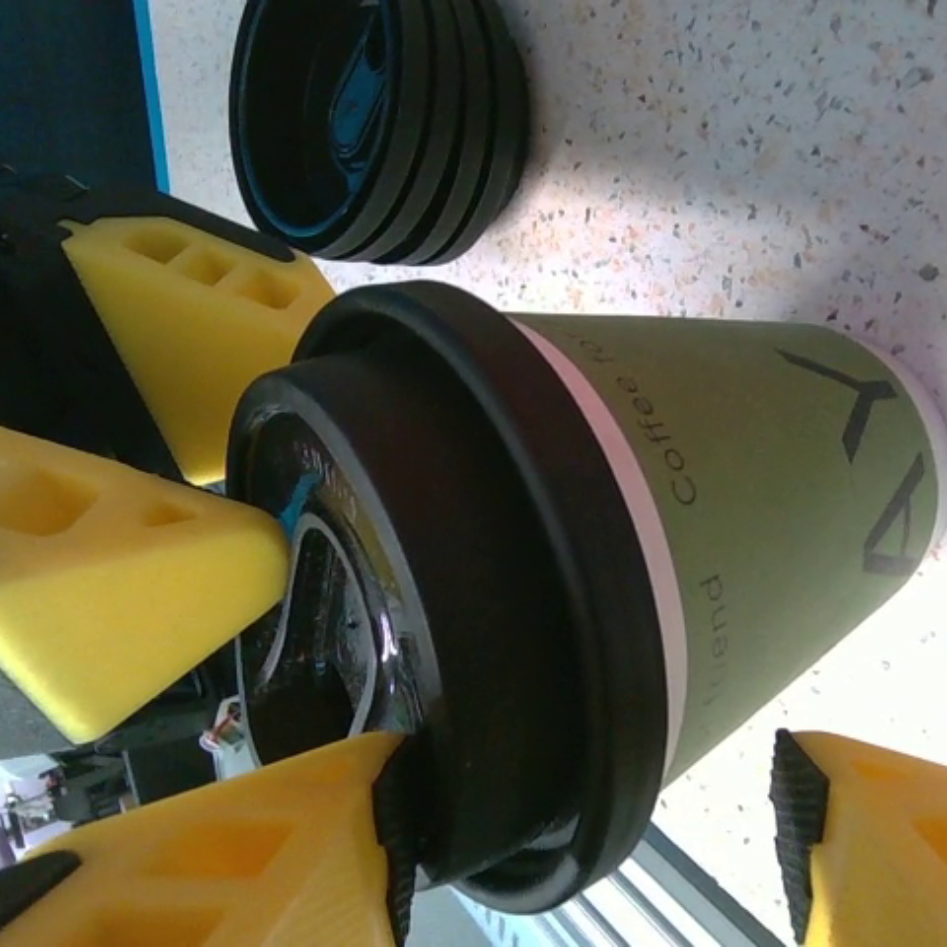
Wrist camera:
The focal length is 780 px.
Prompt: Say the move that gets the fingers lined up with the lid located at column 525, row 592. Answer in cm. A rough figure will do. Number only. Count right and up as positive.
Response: (-1, 3)

